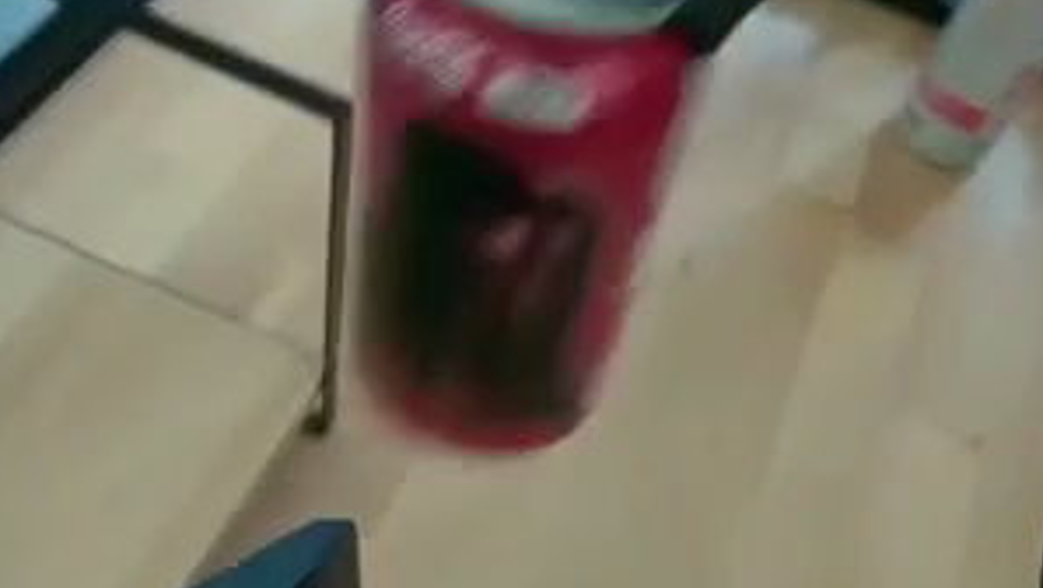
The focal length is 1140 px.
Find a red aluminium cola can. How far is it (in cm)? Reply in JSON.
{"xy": [523, 92], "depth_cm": 19.5}
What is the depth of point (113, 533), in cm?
38.4
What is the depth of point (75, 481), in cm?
39.2
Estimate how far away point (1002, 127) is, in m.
0.628
